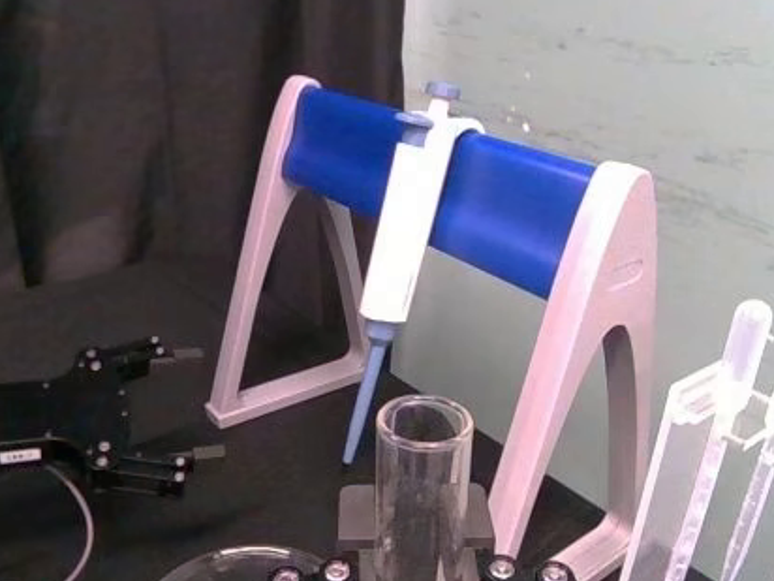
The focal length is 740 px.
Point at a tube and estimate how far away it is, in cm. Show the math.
Location: (425, 431)
Edges: (378, 527), (463, 529)
Span in pixels = sqrt((463 - 378)^2 + (529 - 527)^2) = 85 px
Physical span ≈ 1.6 cm
Distance = focal length * physical span / span in pixels = 740 * 1.6 / 85 = 13.9 cm
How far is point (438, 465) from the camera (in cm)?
13.4
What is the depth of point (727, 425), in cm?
32.6
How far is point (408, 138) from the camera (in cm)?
40.4
